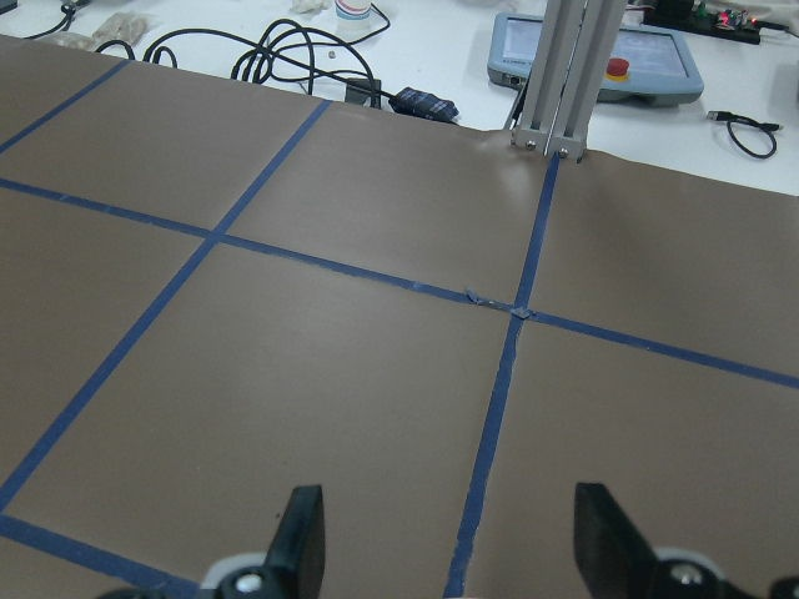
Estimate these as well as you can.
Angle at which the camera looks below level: 47°
